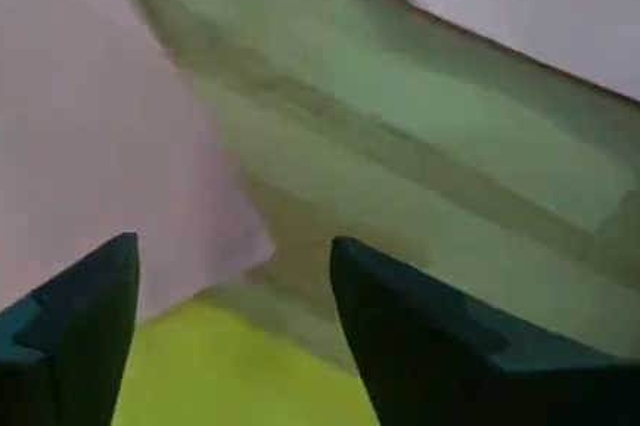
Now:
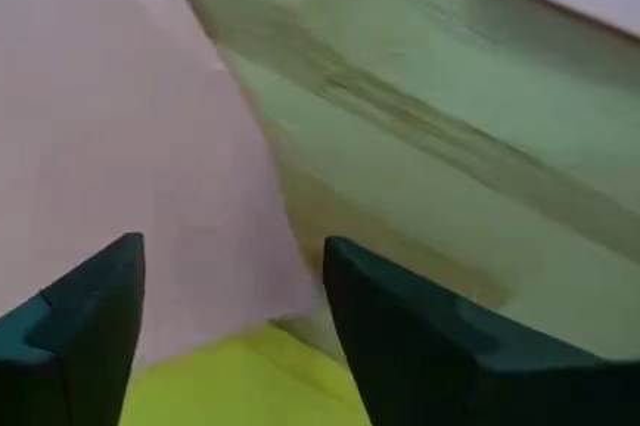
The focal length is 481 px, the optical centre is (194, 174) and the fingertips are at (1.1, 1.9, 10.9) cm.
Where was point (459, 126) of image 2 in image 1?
[367, 119]
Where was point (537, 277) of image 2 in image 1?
[443, 244]
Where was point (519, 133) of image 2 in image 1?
[415, 124]
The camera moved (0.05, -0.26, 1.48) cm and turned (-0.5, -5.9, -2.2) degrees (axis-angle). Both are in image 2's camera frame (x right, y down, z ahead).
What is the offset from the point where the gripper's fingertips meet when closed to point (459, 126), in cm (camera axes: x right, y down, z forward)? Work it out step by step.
In image 1: (367, 119)
Lens distortion: small
With the camera's turn undone = (367, 119) rotated by (0.5, 5.9, 2.2) degrees = (428, 120)
Parallax in x = 428 - 459 = -31 px
Pixels from centre = 428 - 194 = 234 px
Depth = (focal length * move right - pixels from centre * move ahead) / parallax = (481 * 0.05 - 234 * 1.48) / (-31) = (24.05 - 346.32) / (-31) = -322.27 / (-31) = 10.4 cm
Right of the camera = (x - centre x) * depth / focal length = (459 - 194) * 10.4 / 481 = 5.7 cm
Down from the camera = (y - centre y) * depth / focal length = (126 - 174) * 10.4 / 481 = -1.0 cm
Offset = (right, down, depth) - fingertips = (5.7, -1.0, 10.4) - (1.1, 1.9, 10.9) = (4.6, -2.9, -0.5) cm
Between the fingers? no
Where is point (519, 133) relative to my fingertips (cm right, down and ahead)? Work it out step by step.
In image 1: (415, 124)
Lens distortion: small
With the camera's turn undone = (415, 124) rotated by (0.5, 5.9, 2.2) degrees = (480, 127)
Parallax in x = 480 - 519 = -39 px
Pixels from centre = 480 - 194 = 286 px
Depth = (focal length * move right - pixels from centre * move ahead) / parallax = (481 * 0.05 - 286 * 1.48) / (-39) = (24.05 - 423.28) / (-39) = -399.23 / (-39) = 10.2 cm
Right of the camera = (x - centre x) * depth / focal length = (519 - 194) * 10.2 / 481 = 6.9 cm
Down from the camera = (y - centre y) * depth / focal length = (133 - 174) * 10.2 / 481 = -0.9 cm
Offset = (right, down, depth) - fingertips = (6.9, -0.9, 10.2) - (1.1, 1.9, 10.9) = (5.8, -2.8, -0.7) cm
Between the fingers? no
